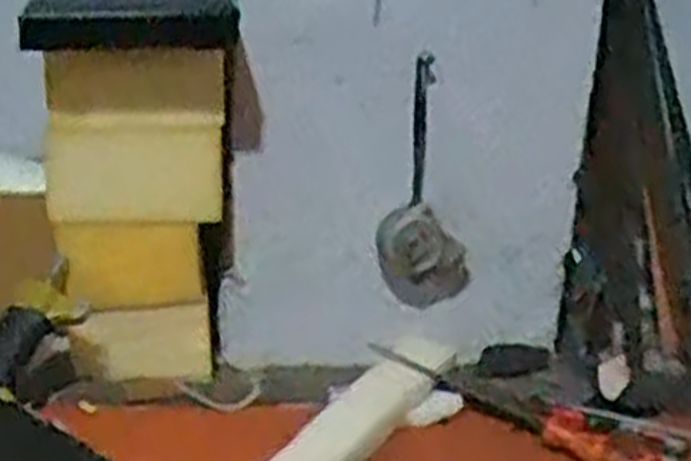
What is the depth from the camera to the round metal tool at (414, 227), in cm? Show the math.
Edge pixels: (417, 57), (456, 295)
Physical span parallel to the image plane ≈ 21.9 cm
Span in pixels = √((456 - 417)² + (295 - 57)²) = 241 px
Focal length ≈ 1110 px
Distance = focal length × physical span / span in pixels = 1110 × 21.9 / 241 = 100.9 cm
